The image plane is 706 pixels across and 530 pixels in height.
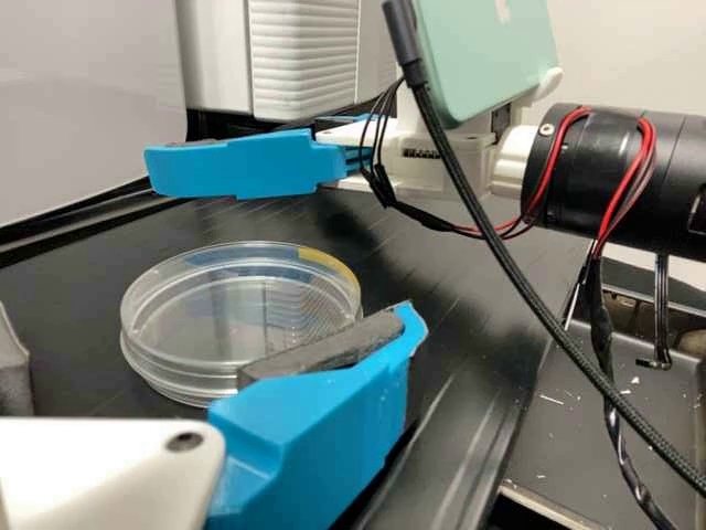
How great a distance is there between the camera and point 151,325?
200 mm

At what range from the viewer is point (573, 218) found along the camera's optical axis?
0.725 ft

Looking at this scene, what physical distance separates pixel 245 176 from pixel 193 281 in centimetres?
8.0

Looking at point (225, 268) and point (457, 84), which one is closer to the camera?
point (457, 84)

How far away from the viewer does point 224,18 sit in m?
0.442

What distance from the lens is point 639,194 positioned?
0.198 metres

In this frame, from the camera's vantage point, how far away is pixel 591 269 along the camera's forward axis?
20.3 centimetres

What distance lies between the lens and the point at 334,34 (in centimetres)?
52.4

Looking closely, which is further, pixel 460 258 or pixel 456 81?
pixel 460 258

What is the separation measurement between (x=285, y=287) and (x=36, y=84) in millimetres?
207

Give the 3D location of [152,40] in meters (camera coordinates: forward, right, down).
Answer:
(0.389, -0.153, -0.172)

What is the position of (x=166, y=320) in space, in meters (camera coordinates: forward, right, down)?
(0.206, -0.076, 0.025)

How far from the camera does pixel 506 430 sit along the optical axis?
0.563 feet

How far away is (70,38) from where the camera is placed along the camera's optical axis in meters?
0.317

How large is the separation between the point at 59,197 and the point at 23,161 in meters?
0.034

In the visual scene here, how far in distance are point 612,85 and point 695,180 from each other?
0.653 m

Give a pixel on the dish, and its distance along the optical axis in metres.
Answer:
(237, 304), 0.226 metres

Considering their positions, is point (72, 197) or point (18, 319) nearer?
point (18, 319)
